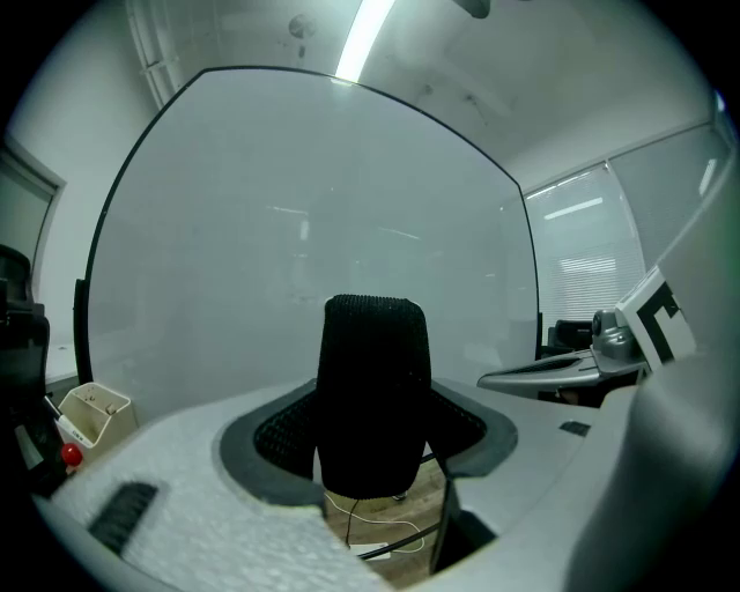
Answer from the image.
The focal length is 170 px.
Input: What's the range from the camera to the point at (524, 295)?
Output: 45.5 centimetres
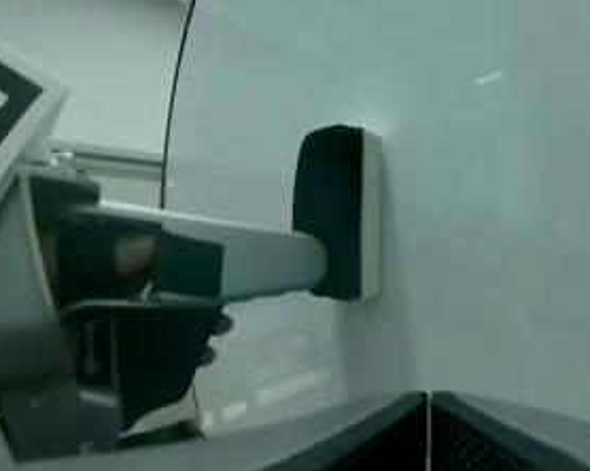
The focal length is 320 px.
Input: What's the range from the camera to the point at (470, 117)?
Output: 14.9 centimetres
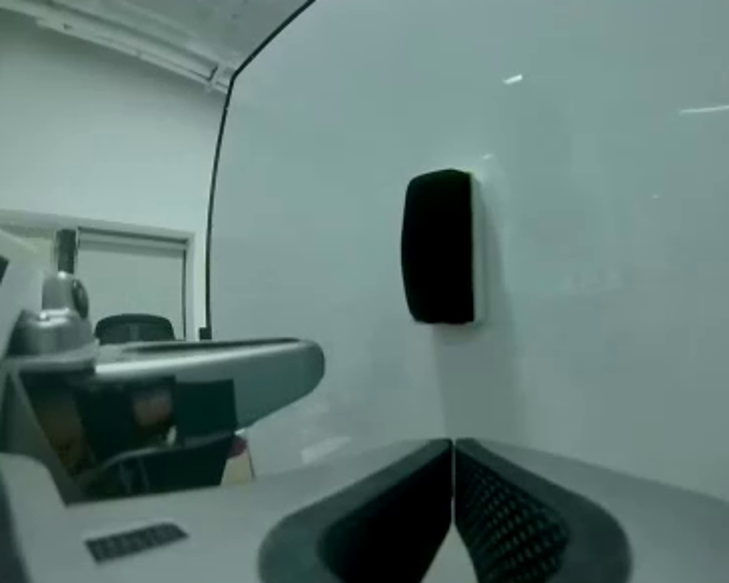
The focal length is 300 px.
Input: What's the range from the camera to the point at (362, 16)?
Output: 31.3 centimetres
